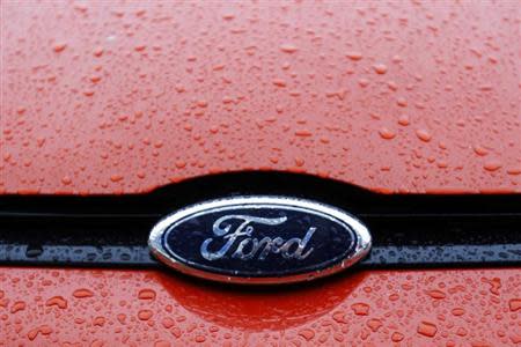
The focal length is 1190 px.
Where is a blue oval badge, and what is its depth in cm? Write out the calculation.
Pixel: (259, 241)
Edges: (148, 241), (368, 241)
Size in pixels = 368 - 148 = 220 px
Physical size ~ 14.3 cm
Distance = focal length * physical size / size in pixels = 1190 * 14.3 / 220 = 77.3 cm
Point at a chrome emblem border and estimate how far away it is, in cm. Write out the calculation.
Pixel: (252, 205)
Edges: (148, 240), (371, 237)
Size in pixels = sqrt((371 - 148)**2 + (240 - 237)**2) = 223 px
Physical size ~ 14.5 cm
Distance = focal length * physical size / size in pixels = 1190 * 14.5 / 223 = 77.4 cm
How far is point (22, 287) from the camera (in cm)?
78.2
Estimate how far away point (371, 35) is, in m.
0.83
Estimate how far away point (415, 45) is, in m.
0.82
